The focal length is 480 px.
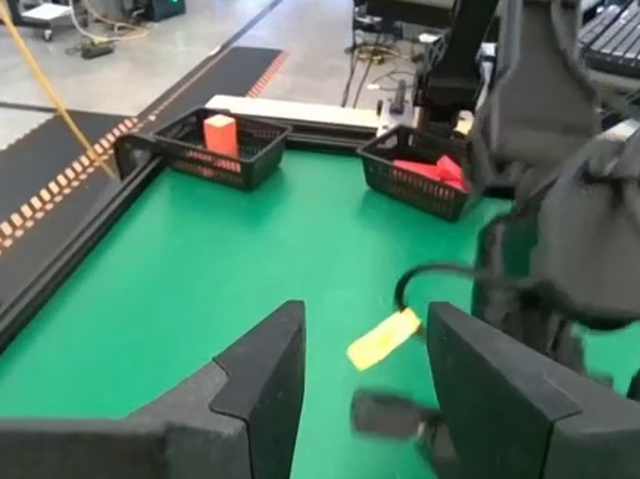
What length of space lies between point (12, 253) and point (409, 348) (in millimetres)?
1831

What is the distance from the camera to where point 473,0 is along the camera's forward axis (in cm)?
49.9

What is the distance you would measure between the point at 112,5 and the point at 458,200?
14.658 ft

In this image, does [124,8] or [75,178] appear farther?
[124,8]

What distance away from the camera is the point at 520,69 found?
28.6 cm

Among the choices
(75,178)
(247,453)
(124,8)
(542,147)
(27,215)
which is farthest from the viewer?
(124,8)

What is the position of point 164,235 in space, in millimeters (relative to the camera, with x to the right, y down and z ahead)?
(-174, -4, 532)

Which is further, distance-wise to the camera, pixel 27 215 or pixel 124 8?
pixel 124 8

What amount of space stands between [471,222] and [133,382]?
40.4 centimetres

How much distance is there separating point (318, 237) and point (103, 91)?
9.727ft

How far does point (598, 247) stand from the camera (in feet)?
0.63

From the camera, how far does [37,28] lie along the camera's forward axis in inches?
148.39

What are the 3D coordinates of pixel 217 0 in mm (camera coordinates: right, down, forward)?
(-1055, -2450, 4897)

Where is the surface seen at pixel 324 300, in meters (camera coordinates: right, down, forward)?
(0.004, 0.059, 0.459)

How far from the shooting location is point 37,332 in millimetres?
418

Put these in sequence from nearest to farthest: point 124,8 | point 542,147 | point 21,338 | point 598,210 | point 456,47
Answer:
point 598,210, point 542,147, point 21,338, point 456,47, point 124,8

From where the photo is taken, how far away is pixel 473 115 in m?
0.66

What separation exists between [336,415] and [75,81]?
340.5cm

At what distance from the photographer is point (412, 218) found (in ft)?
1.88

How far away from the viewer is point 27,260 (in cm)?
174.4

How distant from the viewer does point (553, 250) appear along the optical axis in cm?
19.2

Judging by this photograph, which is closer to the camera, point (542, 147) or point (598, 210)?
point (598, 210)

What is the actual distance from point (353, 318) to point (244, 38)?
3924 mm
